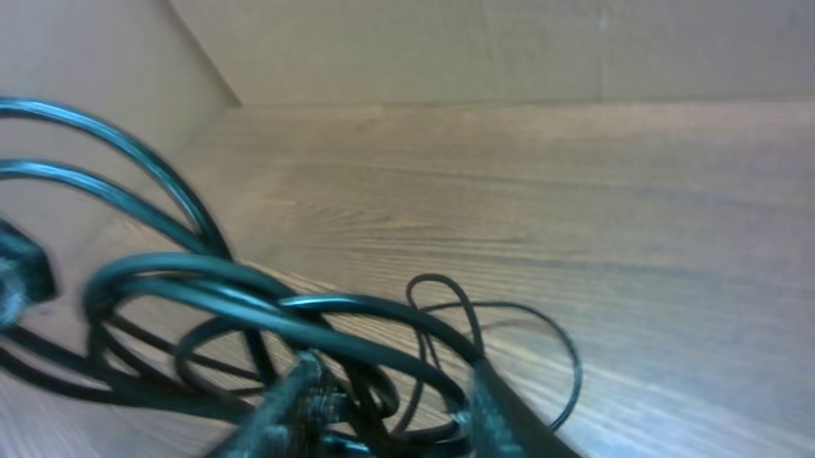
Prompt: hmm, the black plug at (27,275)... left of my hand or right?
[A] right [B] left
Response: [B] left

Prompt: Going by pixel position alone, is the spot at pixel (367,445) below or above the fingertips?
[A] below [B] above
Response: [A] below

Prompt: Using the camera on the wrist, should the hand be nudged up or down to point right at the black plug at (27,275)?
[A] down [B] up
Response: [B] up

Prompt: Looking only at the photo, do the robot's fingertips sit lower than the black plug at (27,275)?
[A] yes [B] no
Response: [A] yes

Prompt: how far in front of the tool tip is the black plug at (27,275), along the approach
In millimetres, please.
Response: 12 mm

